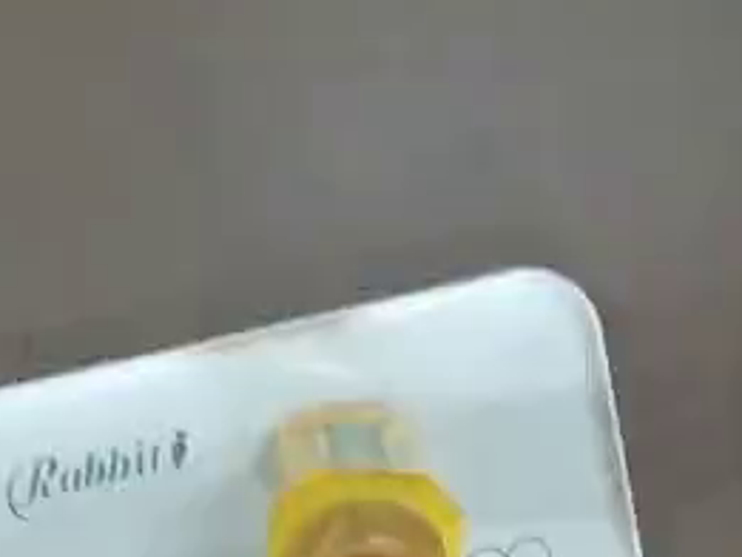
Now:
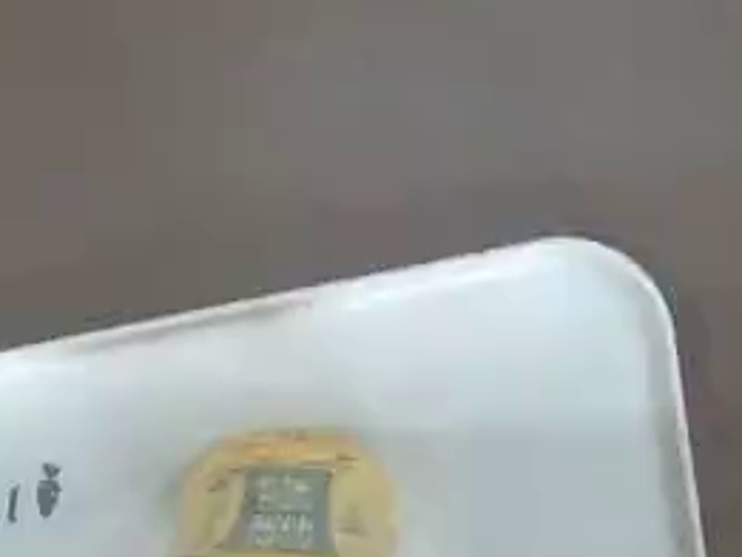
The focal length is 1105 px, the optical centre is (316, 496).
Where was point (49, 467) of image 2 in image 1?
[180, 433]
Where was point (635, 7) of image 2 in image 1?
[569, 114]
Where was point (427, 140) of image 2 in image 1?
[433, 205]
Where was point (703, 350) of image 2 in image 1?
[622, 342]
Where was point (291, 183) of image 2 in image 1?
[342, 236]
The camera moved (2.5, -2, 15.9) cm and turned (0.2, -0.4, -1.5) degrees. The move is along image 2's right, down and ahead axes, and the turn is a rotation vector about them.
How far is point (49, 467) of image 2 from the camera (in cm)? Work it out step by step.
Match in image 1: (180, 433)
Lens distortion: small
Corrected for the turn = (180, 433) rotated by (-0.2, 0.4, 1.5) degrees = (189, 433)
Parallax in x = 189 - 49 = 140 px
Pixels from centre = 189 - 316 = -127 px
Depth = (focal length * move right - pixels from centre * move ahead) / parallax = (1105 * 2.5 - (-127) * 15.9) / 140 = (2762.5 - (-2019.3)) / 140 = 4781.8 / 140 = 34.2 cm
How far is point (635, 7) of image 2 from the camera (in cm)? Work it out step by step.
Match in image 1: (569, 114)
Lens distortion: small
Corrected for the turn = (569, 114) rotated by (-0.2, 0.4, 1.5) degrees = (587, 125)
Parallax in y = 125 - 7 = 118 px
Pixels from centre = 125 - 496 = -371 px
Depth = (focal length * move down - pixels from centre * move ahead) / parallax = (1105 * (-2) - (-371) * 15.9) / 118 = (-2210 - (-5898.9)) / 118 = 3688.9 / 118 = 31.3 cm
